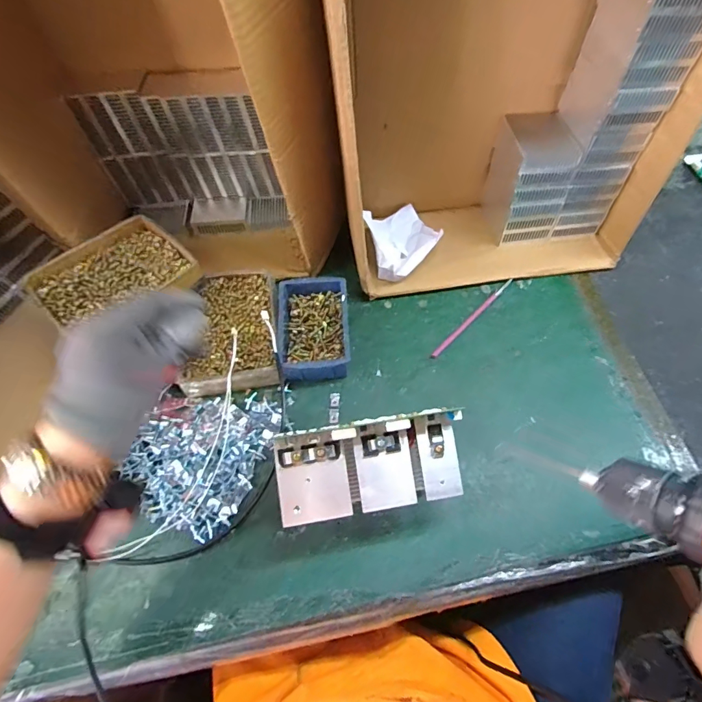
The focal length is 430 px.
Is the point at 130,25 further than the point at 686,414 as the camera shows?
Yes

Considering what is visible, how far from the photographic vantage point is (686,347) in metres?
0.59

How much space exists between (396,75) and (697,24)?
335mm

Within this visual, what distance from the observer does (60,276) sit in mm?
594

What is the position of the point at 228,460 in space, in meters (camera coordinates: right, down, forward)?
(-0.149, 0.137, 0.539)

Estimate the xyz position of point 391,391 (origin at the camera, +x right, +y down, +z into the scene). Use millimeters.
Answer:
(58, 57, 581)

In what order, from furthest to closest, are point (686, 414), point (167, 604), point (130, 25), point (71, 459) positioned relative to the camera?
point (130, 25) → point (686, 414) → point (167, 604) → point (71, 459)

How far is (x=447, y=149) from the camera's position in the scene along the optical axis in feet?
2.11

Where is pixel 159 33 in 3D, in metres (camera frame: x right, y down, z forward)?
(-0.249, -0.416, 0.606)

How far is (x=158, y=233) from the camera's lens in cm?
62.5

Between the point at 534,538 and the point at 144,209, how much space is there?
749 millimetres

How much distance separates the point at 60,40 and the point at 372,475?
2.119ft

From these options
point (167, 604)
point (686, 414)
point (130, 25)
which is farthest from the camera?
point (130, 25)

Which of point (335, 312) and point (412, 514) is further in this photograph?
point (335, 312)

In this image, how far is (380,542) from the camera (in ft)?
1.59

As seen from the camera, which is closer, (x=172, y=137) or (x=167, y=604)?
(x=167, y=604)

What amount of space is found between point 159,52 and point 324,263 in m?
0.35

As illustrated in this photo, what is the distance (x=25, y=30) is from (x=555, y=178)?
0.68 m

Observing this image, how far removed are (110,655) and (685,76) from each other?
2.957ft

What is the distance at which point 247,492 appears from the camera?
525 mm

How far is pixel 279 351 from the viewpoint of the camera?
554 millimetres

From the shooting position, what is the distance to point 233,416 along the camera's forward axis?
56.2 centimetres

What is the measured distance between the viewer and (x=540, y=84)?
576 mm
